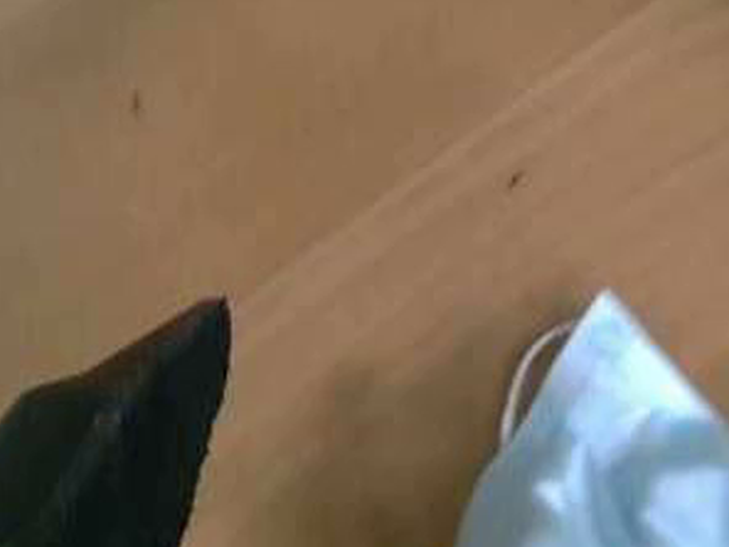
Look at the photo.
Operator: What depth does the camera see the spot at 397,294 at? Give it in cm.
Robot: It's roughly 24.3 centimetres from the lens.
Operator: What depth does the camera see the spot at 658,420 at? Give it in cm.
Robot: It's roughly 20.3 centimetres from the lens.
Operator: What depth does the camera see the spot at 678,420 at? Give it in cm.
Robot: It's roughly 20.2 centimetres from the lens.
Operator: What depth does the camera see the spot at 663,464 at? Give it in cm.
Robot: It's roughly 19.6 centimetres from the lens.
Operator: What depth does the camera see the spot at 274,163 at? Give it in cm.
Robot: It's roughly 27.1 centimetres from the lens.
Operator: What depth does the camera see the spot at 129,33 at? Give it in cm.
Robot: It's roughly 30.8 centimetres from the lens.
